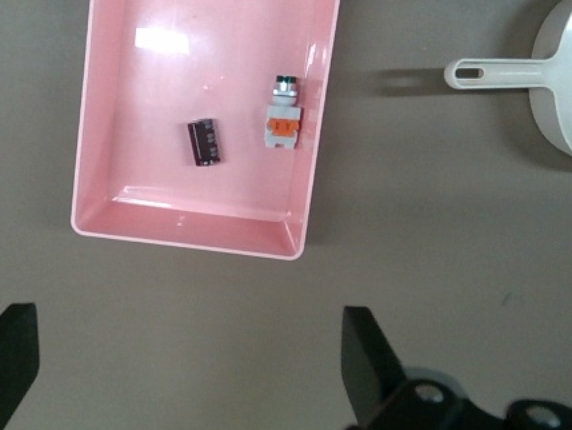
[request] How do I reposition the tool tip sideways and up or down so it's aimed at the bin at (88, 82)? Answer in a sentence.
[reply] The end effector points straight at the bin after shifting 4.9 inches left and 3.5 inches up.
[request] Does the component lie on the left-hand or right-hand side of the gripper? Answer in a sentence.
[reply] From the hand's current position, the component is to the right.
[request] Based on the wrist camera image, which vertical direction must the end effector shift to point directly at the component? Answer in a sentence.
[reply] In image space, the end effector points at the component after moving up.
[request] Give me the range from the camera to the component. Answer in a sentence.
[reply] The component has a depth from the camera of 22.8 inches.
[request] Tell me the along-axis distance from the gripper's tips to the bin. Answer in a sentence.
[reply] In the gripper's forward direction, the gap from the tips to the bin measures 14.2 inches.
